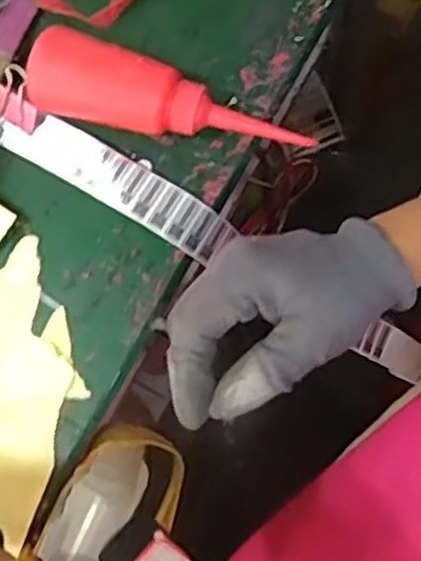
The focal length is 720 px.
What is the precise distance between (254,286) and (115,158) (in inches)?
6.19

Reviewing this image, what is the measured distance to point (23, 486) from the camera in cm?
42.1

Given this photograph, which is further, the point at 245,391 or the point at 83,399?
the point at 83,399

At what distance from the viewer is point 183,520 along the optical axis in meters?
0.62

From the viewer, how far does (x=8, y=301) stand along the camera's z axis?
1.440 ft

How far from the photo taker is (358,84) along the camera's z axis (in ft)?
3.67

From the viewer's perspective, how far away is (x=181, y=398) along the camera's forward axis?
0.34 m

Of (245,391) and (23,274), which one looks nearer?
(245,391)

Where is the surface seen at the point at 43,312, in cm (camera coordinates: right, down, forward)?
(-9.8, 1.8, 43.5)

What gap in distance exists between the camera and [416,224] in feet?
1.16

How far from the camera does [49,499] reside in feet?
1.38

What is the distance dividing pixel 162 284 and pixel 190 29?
0.16 m

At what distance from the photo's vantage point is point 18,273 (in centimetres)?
44.1

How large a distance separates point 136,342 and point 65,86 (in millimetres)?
153

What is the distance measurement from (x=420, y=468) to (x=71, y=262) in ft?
0.88

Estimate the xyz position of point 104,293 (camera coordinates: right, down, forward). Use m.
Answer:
(-0.062, 0.007, 0.434)

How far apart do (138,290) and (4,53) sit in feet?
0.56

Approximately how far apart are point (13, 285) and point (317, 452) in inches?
13.08

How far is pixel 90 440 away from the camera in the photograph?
42.7 centimetres

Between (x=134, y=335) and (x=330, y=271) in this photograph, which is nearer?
(x=330, y=271)

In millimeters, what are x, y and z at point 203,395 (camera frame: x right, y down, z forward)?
(-3, 53, 338)
